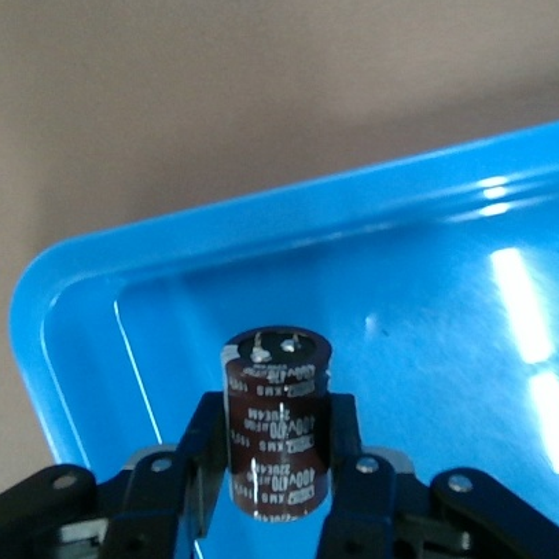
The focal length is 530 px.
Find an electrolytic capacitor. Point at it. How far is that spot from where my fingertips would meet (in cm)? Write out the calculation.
Where the fingertips would meet: pixel (277, 443), depth ≈ 16.4 cm
Electrolytic capacitor: pixel (275, 422), depth ≈ 13.5 cm
Ahead = object depth - fingertip depth = 13.5 - 16.4 = -2.9 cm
Right of the fingertips ≈ 0.1 cm
Down from the fingertips ≈ -1.6 cm
Total distance = √(ahead² + right² + down²) = √((-2.9)² + 0.1² + (-1.6)²) = 3.3 cm
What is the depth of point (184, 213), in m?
0.159
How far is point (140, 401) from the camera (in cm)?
20.9
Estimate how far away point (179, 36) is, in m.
0.178
